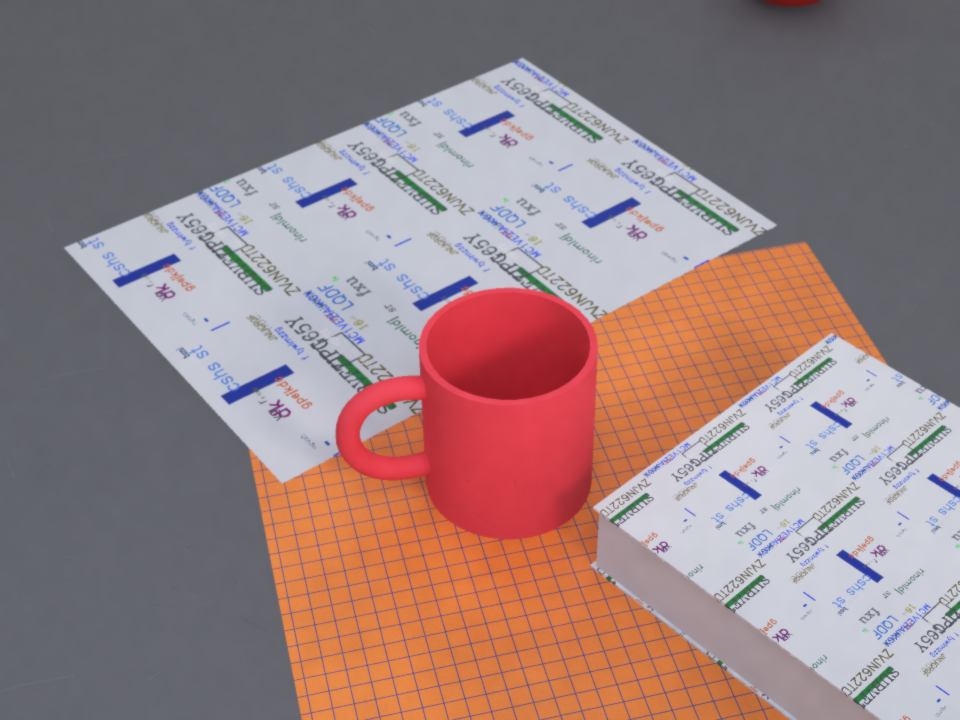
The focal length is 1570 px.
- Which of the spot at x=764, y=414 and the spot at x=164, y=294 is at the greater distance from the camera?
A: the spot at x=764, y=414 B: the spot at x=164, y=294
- B: the spot at x=164, y=294
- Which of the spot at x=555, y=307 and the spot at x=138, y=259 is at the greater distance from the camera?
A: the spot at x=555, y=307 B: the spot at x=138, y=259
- B: the spot at x=138, y=259
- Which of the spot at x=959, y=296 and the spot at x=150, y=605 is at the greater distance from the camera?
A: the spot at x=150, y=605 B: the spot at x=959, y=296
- B: the spot at x=959, y=296
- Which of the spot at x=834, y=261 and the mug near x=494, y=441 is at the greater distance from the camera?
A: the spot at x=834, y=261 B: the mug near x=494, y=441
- A: the spot at x=834, y=261
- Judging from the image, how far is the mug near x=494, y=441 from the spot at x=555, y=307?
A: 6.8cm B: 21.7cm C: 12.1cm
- A: 6.8cm
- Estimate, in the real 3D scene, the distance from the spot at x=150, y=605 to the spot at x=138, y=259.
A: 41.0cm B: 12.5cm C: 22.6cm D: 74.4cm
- C: 22.6cm
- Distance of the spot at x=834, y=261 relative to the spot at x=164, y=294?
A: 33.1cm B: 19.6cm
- A: 33.1cm
